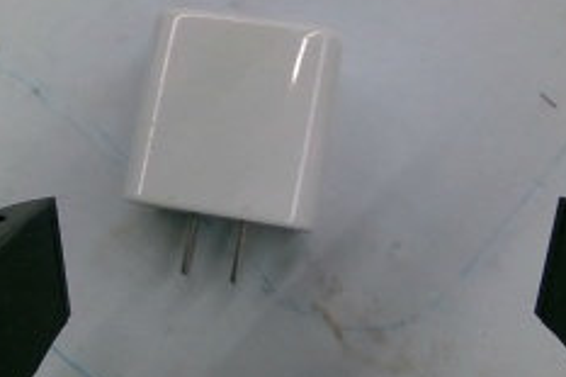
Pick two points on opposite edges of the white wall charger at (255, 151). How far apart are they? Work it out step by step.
Real size ≈ 4.6 cm
Opposite edges: (136, 131), (321, 162)
Apparent size = sqrt((321 - 136)^2 + (162 - 131)^2) = 188 px
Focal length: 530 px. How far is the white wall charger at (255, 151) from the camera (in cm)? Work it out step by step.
Depth = focal length * real size / apparent size = 530 * 4.6 / 188 = 13.0 cm
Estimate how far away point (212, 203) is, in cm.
12.7
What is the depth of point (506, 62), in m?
0.15
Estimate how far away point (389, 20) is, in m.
0.15
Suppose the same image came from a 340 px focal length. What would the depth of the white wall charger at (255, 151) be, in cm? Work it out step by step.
Depth = focal length * real size / apparent size = 340 * 4.6 / 188 = 8.3 cm
